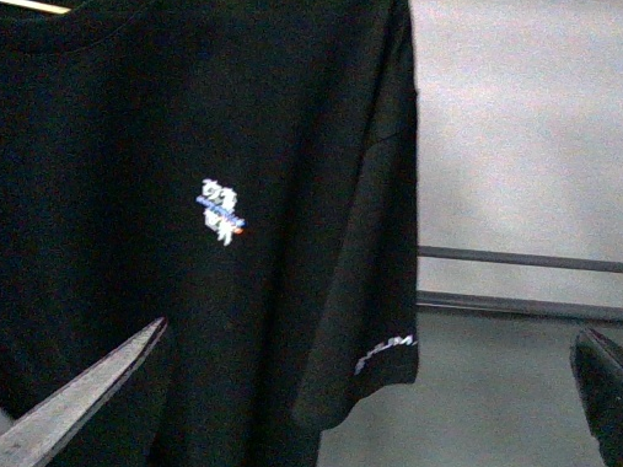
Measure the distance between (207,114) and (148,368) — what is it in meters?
0.24

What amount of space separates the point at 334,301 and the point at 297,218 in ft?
0.20

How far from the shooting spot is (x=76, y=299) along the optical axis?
37.0 centimetres

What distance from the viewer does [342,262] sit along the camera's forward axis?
321 millimetres

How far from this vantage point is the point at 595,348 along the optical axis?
0.09m

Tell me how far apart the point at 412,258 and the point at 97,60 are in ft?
0.75

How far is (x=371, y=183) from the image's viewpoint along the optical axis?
0.30m

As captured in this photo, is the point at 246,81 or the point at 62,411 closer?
the point at 62,411

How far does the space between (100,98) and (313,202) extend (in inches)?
5.59

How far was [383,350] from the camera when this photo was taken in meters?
0.36

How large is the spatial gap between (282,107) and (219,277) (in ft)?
0.42

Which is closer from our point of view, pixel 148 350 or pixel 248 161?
pixel 148 350

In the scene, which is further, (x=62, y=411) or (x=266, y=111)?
(x=266, y=111)

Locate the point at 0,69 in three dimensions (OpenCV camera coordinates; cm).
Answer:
(-17.9, -9.5, 28.8)

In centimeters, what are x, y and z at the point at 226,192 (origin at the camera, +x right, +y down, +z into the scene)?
(-5.5, -2.7, 32.3)

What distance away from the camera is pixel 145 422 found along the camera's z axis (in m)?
0.09

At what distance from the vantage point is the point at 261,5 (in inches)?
10.78

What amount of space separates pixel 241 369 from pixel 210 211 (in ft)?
0.42

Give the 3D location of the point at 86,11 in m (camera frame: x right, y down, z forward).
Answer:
(-0.120, -0.119, 0.267)

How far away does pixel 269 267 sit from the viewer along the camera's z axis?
0.34 meters

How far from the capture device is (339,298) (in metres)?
0.32
